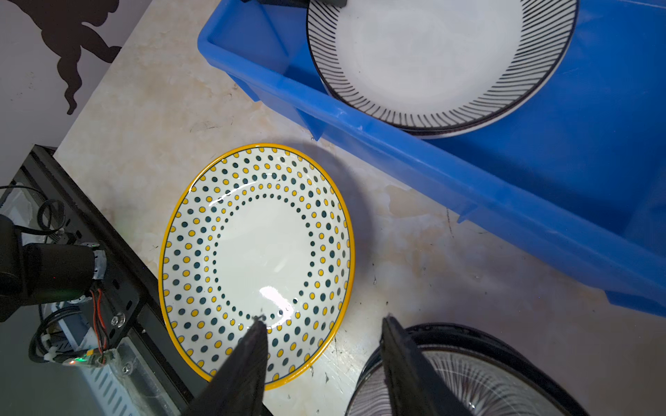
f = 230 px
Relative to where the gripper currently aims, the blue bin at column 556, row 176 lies 18.6 cm to the right and 1.8 cm up.
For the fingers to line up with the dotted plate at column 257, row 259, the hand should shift 6.7 cm to the left.
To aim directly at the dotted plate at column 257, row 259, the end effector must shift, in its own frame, down.
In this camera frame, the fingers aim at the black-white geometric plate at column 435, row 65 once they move up.
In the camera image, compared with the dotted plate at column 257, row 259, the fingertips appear lower.
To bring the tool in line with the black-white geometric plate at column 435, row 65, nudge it right.
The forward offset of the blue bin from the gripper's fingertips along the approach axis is 10.7 cm.
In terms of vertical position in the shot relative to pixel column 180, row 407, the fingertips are further up.
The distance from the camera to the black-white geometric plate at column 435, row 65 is 21.5 cm.
